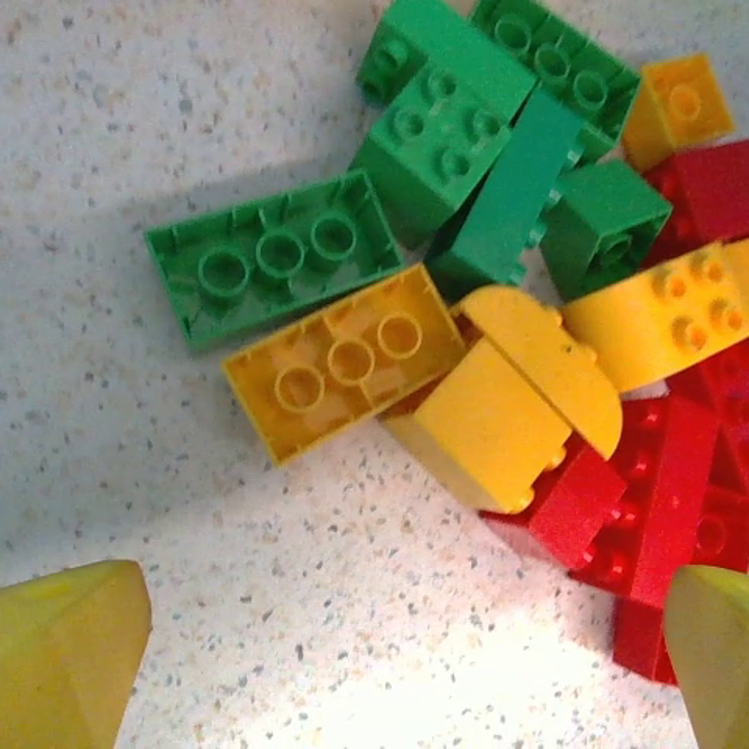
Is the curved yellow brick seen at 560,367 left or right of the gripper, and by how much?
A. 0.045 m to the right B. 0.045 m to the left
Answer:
A
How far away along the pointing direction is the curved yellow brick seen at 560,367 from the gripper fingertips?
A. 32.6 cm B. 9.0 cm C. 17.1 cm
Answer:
B
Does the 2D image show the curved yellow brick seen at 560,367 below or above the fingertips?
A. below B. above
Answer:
B
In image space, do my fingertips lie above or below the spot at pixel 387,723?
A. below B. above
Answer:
B
